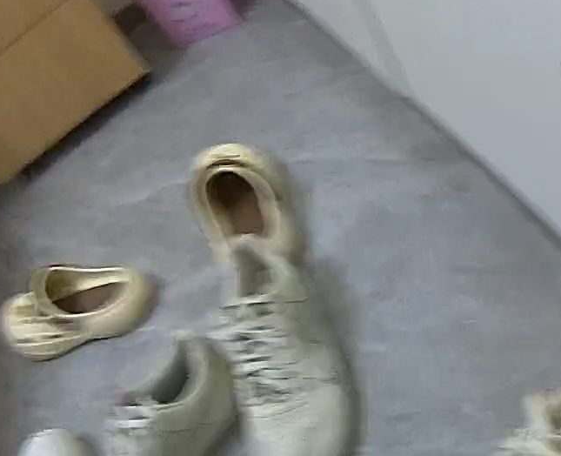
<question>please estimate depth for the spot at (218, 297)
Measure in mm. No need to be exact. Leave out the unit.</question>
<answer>831</answer>
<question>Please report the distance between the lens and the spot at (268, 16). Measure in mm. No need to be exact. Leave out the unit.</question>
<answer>1294</answer>
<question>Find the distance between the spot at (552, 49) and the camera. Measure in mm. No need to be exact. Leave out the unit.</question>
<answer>357</answer>
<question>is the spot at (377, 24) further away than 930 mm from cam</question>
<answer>no</answer>
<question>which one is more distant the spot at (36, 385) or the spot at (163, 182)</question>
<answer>spot at (163, 182)</answer>
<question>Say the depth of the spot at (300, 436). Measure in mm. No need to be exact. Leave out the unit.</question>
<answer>580</answer>
